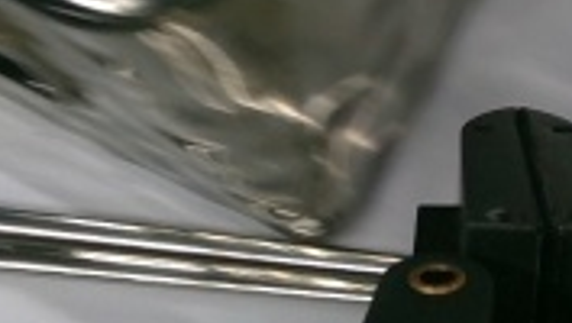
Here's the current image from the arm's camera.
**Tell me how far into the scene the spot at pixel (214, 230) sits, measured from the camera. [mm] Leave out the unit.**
126

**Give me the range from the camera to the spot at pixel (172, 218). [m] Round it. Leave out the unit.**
0.13

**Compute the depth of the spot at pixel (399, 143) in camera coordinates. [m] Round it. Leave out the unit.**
0.13

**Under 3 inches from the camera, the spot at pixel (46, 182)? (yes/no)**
no

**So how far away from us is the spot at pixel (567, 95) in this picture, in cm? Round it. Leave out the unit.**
13

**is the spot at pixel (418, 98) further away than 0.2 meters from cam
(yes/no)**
no

